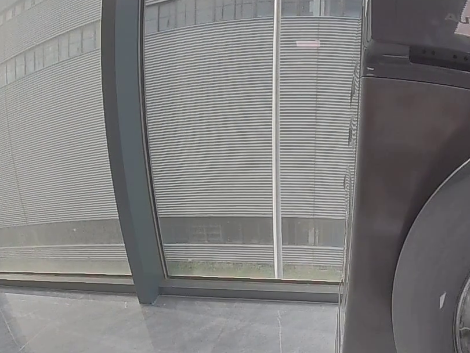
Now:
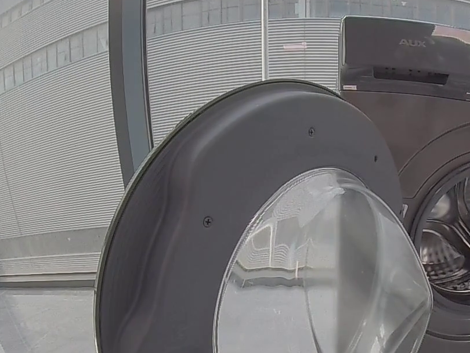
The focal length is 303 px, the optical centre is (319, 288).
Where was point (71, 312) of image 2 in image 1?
[60, 316]
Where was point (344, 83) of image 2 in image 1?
[369, 66]
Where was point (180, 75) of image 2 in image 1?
[183, 70]
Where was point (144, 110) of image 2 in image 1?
[138, 103]
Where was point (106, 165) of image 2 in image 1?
[98, 161]
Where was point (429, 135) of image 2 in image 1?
out of view
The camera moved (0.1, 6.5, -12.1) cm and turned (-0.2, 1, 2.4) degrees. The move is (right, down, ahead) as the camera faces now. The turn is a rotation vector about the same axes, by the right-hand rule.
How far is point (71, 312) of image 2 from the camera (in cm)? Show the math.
In image 1: (60, 316)
Lens distortion: too large to triangulate
Depth by eye ~ 115.8 cm
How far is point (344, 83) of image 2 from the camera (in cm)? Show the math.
In image 1: (369, 66)
Lens distortion: too large to triangulate
Depth by eye ~ 41.8 cm
